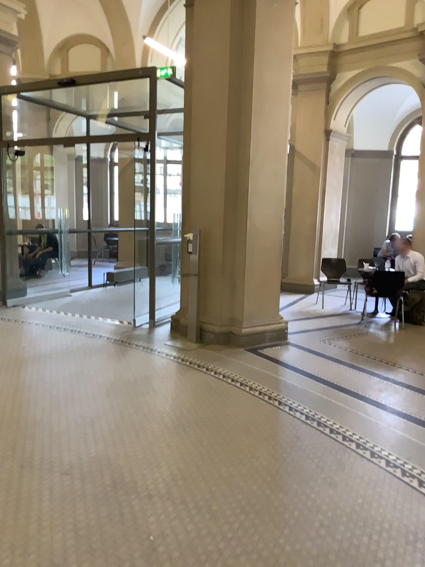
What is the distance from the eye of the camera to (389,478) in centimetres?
279

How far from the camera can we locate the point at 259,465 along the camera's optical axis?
2.89 meters

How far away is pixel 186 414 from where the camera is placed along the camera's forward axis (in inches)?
141

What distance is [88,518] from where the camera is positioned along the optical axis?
236 cm

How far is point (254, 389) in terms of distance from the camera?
13.6 feet

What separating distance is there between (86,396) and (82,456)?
974 mm

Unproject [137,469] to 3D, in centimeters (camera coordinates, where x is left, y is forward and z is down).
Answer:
(45, 280, 112)

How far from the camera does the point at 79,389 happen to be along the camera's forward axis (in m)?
4.00

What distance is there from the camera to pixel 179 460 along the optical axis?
2.91 meters

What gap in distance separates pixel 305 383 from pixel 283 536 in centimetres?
220

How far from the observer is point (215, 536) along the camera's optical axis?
2248 mm

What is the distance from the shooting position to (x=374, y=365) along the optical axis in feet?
16.1

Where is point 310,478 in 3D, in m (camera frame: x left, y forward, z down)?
(-0.56, 2.75, 1.15)

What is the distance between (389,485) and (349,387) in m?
1.59

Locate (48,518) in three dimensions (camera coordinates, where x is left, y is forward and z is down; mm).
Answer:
(821, 2344, 1177)
